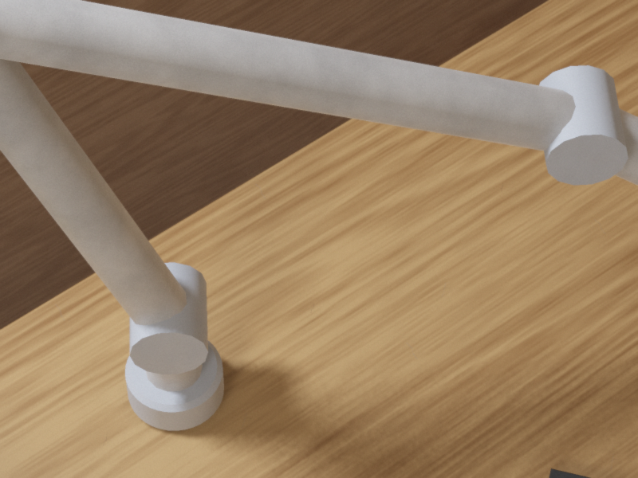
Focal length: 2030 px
What's the distance from my viewpoint to point (16, 148) in m? Just the number. 1.27
Camera distance of point (160, 365) in m? Just the number. 1.46
Depth comparison between point (542, 154) and point (70, 192): which is farther? point (542, 154)
Do you think point (425, 13) or point (554, 167) is closer to the camera? point (554, 167)
Checking: how far is point (190, 397) from my camera right now in m? Just the number. 1.51
How far would I have to move to get from point (160, 365) to point (554, 167) in a straight line in m? Just the number. 0.32
